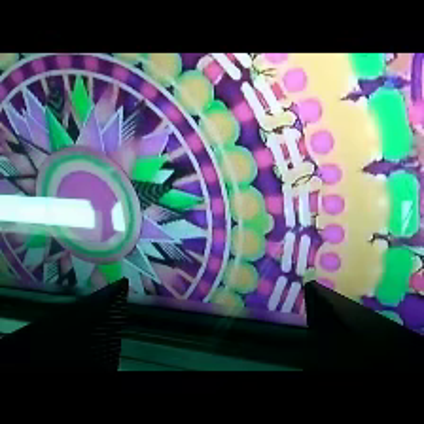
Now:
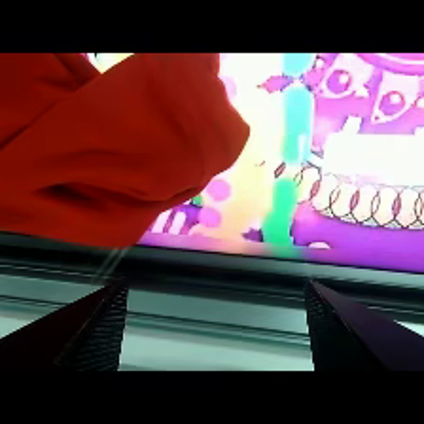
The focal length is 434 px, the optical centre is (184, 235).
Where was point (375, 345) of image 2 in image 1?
on the gripper
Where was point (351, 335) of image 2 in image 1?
on the gripper
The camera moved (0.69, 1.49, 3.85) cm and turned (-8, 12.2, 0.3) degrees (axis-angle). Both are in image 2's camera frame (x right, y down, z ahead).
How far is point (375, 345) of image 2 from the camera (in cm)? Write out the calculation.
Same point in image 1: it moves with the camera, so can't triangulate
Depth by eye ≈ 12.3 cm
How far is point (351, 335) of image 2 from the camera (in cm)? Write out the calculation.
Same point in image 1: it moves with the camera, so can't triangulate
Depth by eye ≈ 13.7 cm
